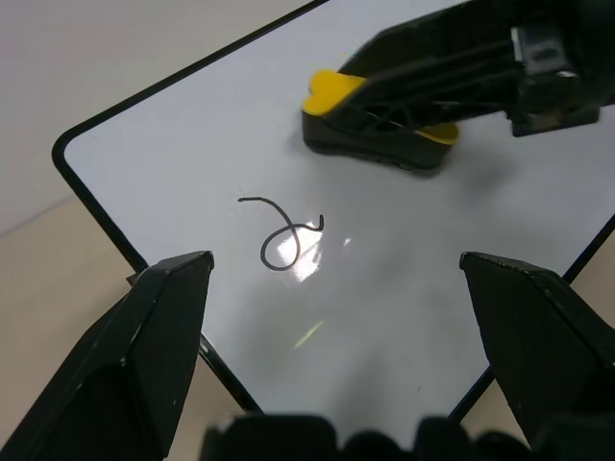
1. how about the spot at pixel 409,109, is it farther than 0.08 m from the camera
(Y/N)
Y
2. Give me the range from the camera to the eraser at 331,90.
About 0.167 m
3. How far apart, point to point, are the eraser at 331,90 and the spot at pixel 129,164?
About 0.098 m
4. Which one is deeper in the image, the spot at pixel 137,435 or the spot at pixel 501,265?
The spot at pixel 501,265
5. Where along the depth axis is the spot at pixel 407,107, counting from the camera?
About 0.135 m
